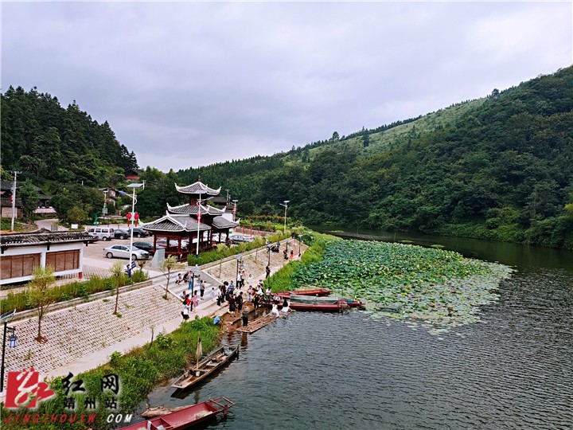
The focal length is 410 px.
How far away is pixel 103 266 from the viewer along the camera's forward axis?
102 feet

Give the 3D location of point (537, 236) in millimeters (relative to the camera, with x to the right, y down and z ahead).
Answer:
(47557, 4145, 77250)

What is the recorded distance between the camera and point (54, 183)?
74250 mm

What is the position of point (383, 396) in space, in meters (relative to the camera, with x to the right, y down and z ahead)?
(4.11, 7.67, 17.20)

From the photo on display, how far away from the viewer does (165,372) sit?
1747cm

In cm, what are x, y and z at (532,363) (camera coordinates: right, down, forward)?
(1290, 780, 2144)

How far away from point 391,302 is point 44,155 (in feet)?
244

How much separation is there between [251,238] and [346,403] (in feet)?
135

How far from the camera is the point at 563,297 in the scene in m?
36.2

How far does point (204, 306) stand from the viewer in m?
26.9

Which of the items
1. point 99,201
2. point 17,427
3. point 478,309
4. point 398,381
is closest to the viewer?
point 17,427

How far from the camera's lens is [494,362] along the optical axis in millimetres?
21328

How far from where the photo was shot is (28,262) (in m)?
22.0

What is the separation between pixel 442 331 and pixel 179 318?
16321 mm

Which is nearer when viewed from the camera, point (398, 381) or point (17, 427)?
point (17, 427)

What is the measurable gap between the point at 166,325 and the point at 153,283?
5.16 m

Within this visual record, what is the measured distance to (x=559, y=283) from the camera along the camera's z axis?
42344 mm

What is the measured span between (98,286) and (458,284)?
108ft

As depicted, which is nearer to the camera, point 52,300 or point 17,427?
point 17,427

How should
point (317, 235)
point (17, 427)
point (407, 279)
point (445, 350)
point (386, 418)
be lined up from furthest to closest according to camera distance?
1. point (317, 235)
2. point (407, 279)
3. point (445, 350)
4. point (386, 418)
5. point (17, 427)

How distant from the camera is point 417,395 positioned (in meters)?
17.5

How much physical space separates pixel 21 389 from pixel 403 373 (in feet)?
51.2

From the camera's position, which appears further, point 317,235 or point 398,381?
point 317,235
